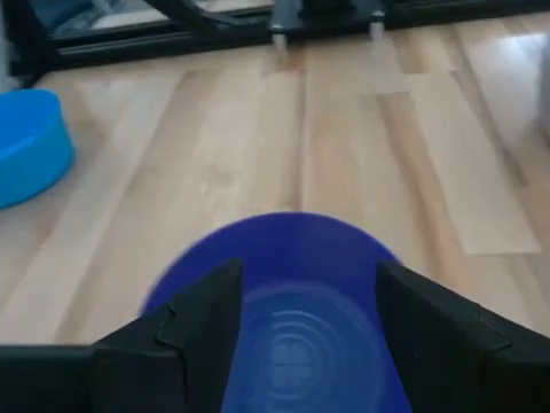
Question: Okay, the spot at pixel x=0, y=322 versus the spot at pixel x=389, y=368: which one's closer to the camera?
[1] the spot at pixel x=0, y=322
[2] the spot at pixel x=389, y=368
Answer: [2]

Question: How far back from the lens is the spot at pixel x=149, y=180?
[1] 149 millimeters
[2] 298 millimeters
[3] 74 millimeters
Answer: [2]

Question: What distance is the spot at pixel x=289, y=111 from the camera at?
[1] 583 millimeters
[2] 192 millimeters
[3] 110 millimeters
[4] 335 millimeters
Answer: [4]

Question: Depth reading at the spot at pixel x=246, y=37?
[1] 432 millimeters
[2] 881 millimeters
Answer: [1]

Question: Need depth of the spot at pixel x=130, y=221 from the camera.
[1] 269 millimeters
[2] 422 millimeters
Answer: [1]

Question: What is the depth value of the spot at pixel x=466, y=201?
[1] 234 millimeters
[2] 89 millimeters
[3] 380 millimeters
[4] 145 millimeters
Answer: [1]

